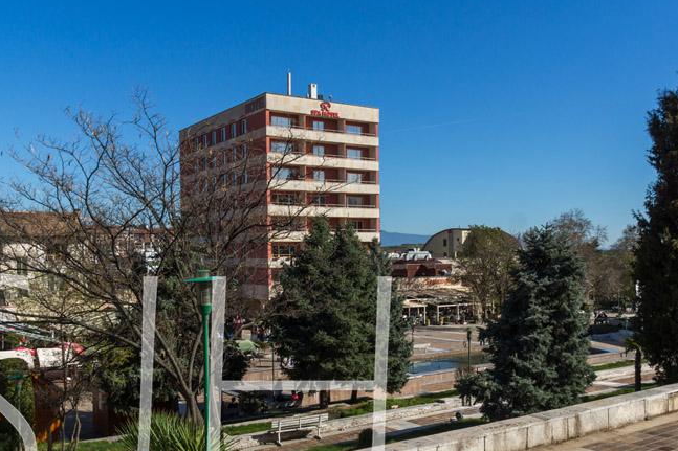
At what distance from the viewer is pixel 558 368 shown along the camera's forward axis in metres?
13.7

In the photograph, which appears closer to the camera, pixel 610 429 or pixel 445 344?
pixel 610 429

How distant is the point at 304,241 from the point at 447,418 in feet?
25.9

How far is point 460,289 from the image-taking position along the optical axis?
2081 inches

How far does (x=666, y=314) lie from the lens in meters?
13.5

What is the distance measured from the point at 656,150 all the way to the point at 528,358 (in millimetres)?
6177

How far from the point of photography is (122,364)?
17.3 metres

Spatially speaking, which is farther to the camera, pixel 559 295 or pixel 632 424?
pixel 559 295

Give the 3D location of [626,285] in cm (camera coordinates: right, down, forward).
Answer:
(2920, 605, 5690)

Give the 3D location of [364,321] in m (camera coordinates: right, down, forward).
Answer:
(0.96, 3.65, 21.92)

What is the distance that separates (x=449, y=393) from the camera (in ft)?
73.5

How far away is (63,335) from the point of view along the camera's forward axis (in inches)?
456

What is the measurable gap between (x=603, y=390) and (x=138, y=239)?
1736cm

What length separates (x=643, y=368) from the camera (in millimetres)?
25444

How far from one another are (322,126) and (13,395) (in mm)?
36050

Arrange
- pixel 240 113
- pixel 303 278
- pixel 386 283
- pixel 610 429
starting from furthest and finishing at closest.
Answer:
pixel 240 113, pixel 303 278, pixel 386 283, pixel 610 429

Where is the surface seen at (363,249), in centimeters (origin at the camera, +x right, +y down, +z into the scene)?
(98, 97, 2326)

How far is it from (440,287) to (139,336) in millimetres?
44618

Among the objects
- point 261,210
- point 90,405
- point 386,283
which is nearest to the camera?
point 261,210

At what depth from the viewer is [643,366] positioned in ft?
84.9

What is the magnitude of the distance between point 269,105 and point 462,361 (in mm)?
23270

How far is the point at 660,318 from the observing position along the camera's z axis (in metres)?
13.6

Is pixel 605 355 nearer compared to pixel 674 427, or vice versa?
pixel 674 427
